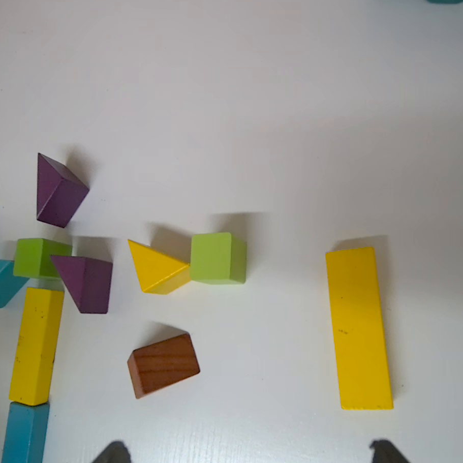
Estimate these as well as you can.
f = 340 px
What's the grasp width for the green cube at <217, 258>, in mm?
Probably around 38 mm.

